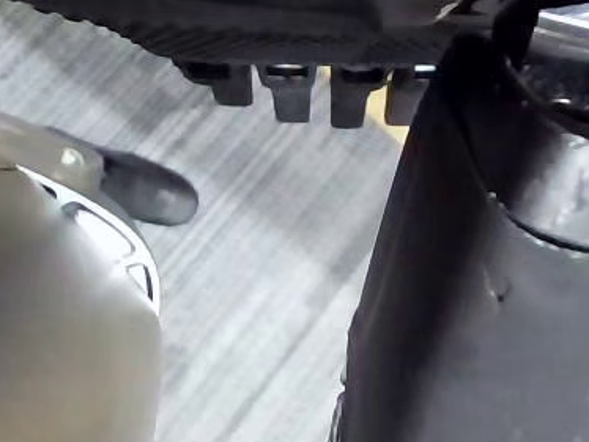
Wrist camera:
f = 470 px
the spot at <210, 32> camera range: 67 mm
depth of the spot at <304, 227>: 656 mm
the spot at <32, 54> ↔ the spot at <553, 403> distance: 635 mm
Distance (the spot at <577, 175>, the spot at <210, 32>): 52 mm
